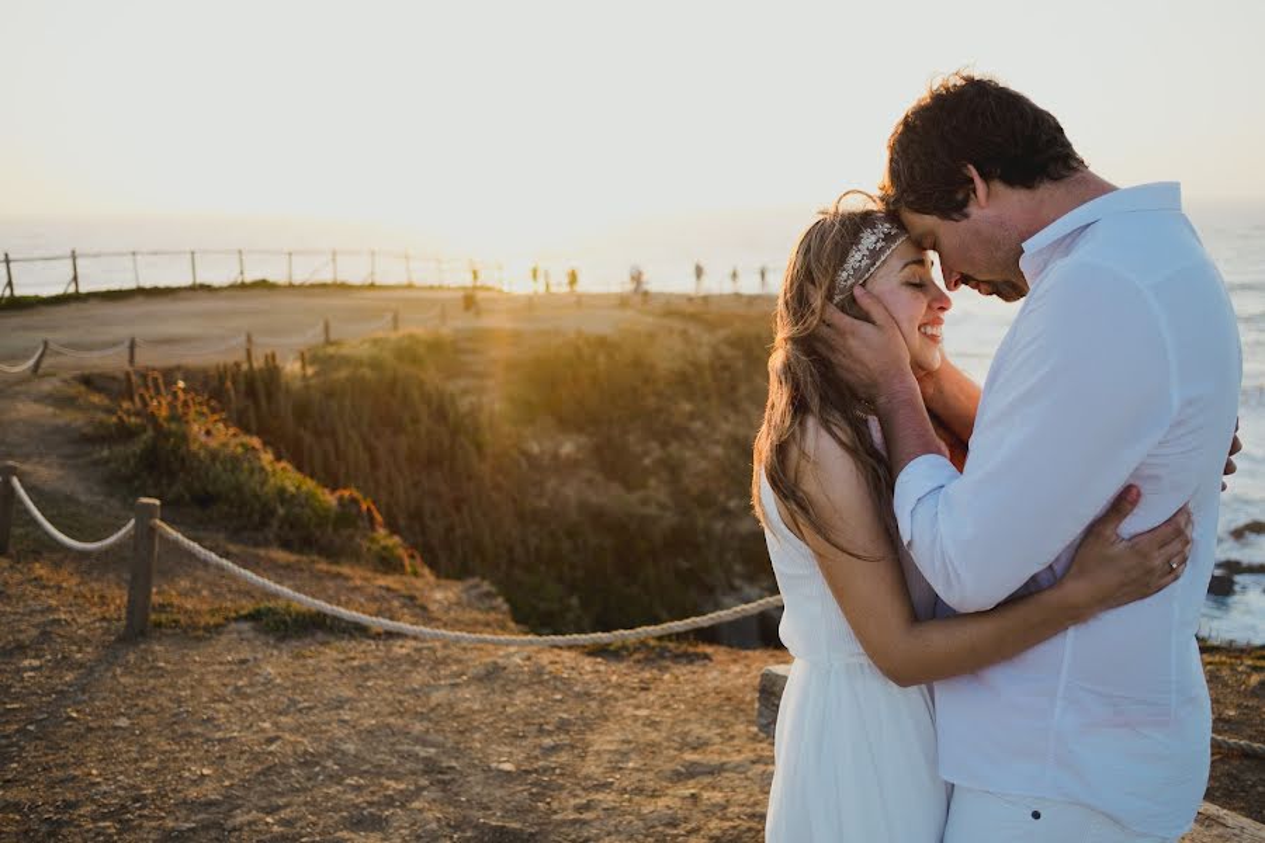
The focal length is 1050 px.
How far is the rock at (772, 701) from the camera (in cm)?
558.6
